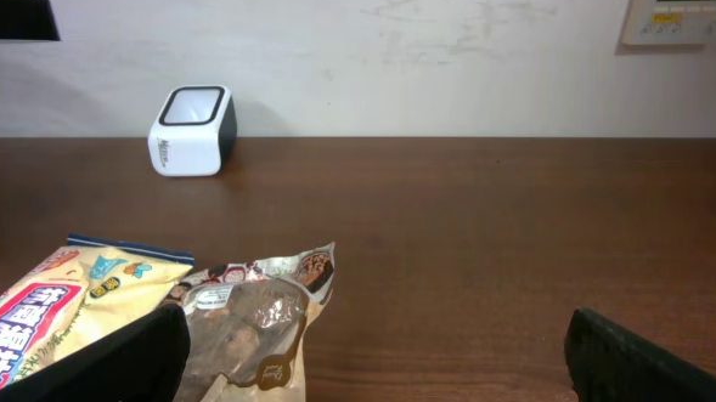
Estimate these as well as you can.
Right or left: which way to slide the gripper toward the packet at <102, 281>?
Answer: left
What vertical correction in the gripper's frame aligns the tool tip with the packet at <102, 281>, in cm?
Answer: down by 12.0 centimetres
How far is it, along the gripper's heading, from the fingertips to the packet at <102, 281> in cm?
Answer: 16.4 centimetres
